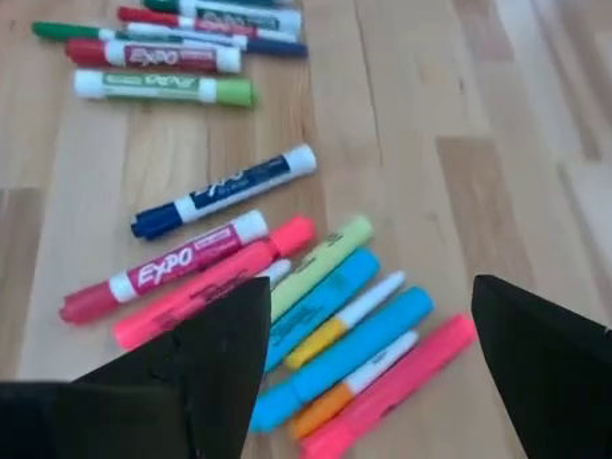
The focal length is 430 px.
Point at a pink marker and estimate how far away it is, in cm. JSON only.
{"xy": [95, 300], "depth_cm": 23.4}
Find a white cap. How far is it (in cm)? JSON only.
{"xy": [299, 157], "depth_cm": 28.3}
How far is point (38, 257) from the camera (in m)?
0.25
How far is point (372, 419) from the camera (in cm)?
22.9
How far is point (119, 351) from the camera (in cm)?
23.9
